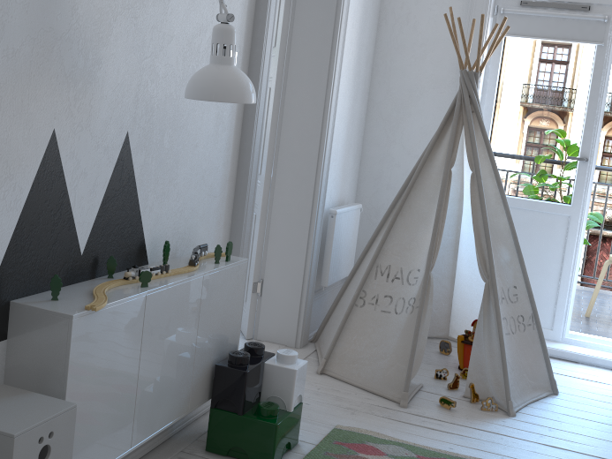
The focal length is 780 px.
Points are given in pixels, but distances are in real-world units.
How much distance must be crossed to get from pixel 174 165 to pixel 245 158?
474 mm

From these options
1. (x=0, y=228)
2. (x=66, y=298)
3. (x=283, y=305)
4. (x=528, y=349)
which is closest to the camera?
(x=0, y=228)

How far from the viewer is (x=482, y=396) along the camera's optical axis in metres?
3.46

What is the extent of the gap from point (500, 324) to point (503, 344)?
3.4 inches

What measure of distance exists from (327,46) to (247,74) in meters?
0.87

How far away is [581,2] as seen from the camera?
412 cm

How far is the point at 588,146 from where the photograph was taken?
165 inches

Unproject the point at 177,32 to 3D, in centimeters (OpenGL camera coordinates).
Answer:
(-39, 60, -239)

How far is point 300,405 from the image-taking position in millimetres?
2742

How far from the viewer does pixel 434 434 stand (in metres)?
3.00

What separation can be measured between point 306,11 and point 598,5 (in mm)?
1630

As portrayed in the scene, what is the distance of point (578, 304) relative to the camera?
5590 millimetres

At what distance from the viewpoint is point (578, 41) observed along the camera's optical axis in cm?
413

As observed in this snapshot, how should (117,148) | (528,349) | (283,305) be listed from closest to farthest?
(117,148), (528,349), (283,305)

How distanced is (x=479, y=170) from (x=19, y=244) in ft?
7.17

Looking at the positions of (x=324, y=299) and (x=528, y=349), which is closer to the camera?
(x=528, y=349)

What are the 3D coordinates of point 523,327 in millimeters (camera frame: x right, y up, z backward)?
(1001, -453, -3585)

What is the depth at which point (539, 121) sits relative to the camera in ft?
14.0

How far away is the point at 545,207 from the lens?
14.1ft

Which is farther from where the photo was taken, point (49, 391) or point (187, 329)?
point (187, 329)

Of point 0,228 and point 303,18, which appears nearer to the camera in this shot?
point 0,228

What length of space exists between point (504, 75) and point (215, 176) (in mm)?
2188

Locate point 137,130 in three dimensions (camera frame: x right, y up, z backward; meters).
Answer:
(-0.49, 0.29, -2.28)
